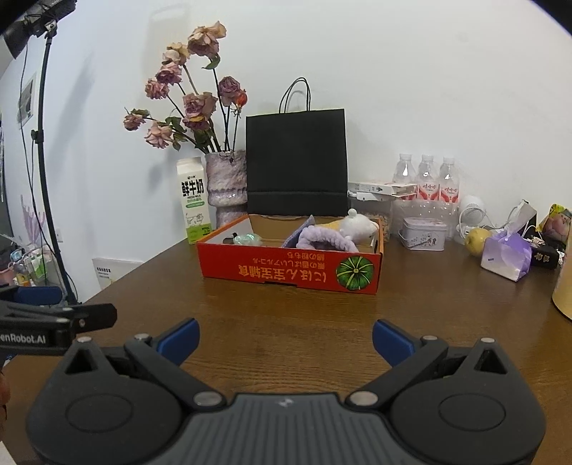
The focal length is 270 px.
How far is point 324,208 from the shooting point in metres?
0.635

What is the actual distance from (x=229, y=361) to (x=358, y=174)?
59.8 centimetres

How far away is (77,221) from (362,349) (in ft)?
4.806

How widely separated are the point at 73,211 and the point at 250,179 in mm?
1117

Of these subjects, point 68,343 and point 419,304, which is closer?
point 68,343

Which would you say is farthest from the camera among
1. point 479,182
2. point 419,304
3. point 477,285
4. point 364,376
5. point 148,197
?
point 148,197

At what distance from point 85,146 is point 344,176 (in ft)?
3.832

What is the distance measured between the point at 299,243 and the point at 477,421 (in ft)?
1.283

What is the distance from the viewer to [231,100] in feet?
1.757

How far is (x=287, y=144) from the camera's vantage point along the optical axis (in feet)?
1.989

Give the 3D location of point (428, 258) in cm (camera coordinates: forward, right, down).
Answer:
(53.7, 31.6, 0.1)

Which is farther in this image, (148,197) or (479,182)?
(148,197)

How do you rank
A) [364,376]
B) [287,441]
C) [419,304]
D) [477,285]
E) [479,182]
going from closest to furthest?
[287,441] → [364,376] → [419,304] → [477,285] → [479,182]

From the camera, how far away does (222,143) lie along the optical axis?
747 mm

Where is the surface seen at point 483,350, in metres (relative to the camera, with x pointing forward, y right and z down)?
(0.069, 0.068, 0.032)

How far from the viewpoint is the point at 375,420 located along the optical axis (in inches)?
1.85

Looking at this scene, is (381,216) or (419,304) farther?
(381,216)

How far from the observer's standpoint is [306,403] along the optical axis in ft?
0.176

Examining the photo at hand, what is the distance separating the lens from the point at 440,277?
447 millimetres

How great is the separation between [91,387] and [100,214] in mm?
1281

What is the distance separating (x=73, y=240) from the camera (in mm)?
1137

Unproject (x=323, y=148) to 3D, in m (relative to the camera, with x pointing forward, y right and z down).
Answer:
(0.583, 0.083, -0.256)

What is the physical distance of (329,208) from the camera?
24.85 inches
